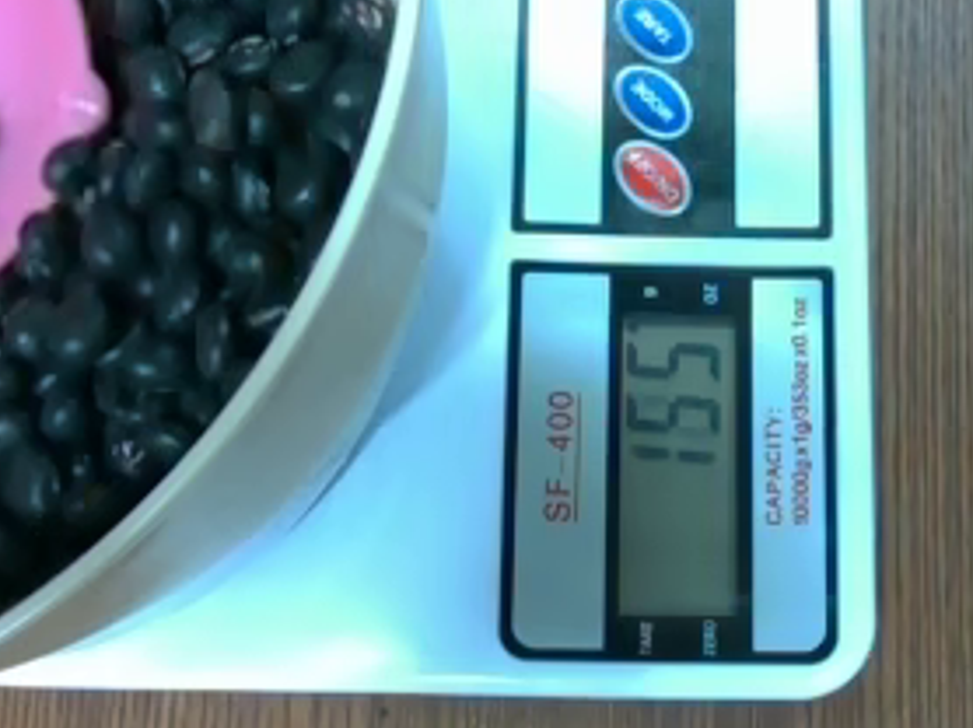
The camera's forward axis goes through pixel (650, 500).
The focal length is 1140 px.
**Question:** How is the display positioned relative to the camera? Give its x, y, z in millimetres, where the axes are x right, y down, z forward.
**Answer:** (6, -26, 195)

